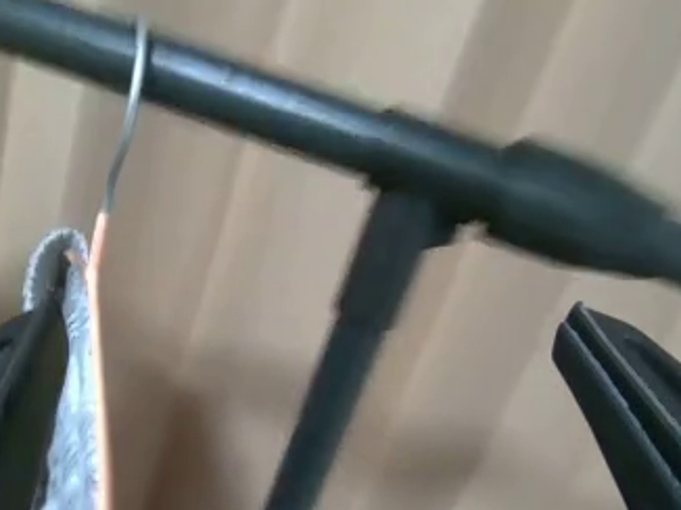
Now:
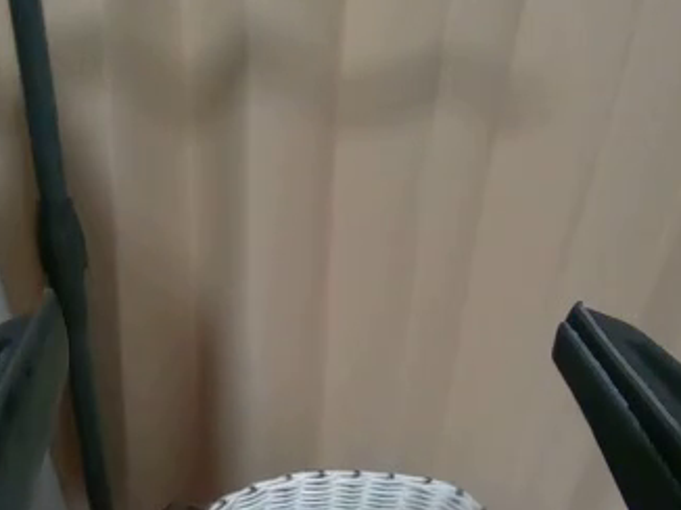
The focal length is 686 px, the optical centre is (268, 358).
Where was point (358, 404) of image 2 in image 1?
out of view
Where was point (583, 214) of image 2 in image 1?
out of view
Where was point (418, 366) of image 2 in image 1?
out of view
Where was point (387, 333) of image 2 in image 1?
out of view
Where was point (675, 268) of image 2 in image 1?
out of view
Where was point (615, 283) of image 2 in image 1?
out of view
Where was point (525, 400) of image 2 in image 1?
out of view
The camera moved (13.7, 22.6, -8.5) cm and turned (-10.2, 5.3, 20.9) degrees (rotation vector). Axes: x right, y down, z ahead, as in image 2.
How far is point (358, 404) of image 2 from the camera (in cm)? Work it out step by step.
Match in image 1: out of view, so can't triangulate
Depth ≈ 87.9 cm
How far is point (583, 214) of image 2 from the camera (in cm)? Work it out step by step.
Match in image 1: out of view, so can't triangulate
Depth ≈ 75.7 cm
